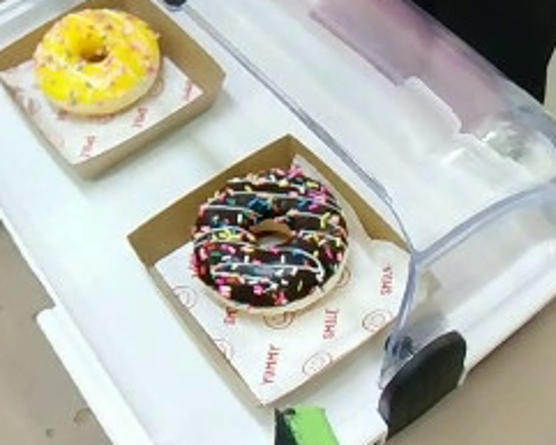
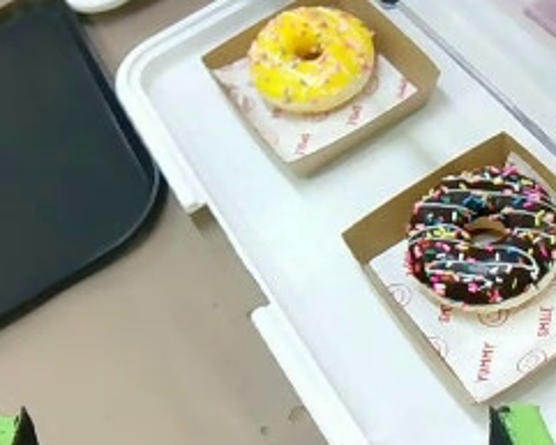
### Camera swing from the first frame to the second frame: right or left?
Left

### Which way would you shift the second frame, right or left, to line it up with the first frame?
Left

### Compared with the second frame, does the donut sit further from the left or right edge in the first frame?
Right

